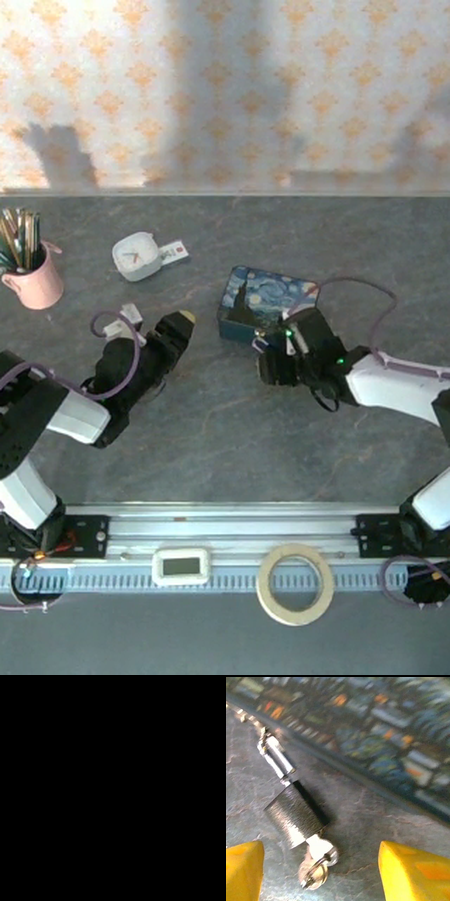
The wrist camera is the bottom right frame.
How far to the side of the end effector does the padlock at (x=295, y=815) lie?

1.4 centimetres to the left to line up with the padlock at (x=295, y=815).

What distance lies between the key at (x=315, y=866) and the tips of the gripper?

roughly 2.4 centimetres

You're trying to reach the blue tin at (x=402, y=714). Move left or right?

Easy: right.

The padlock at (x=295, y=815): how far above or below the gripper axis, as the wrist camera sees it?

I'd say 0.4 centimetres up.

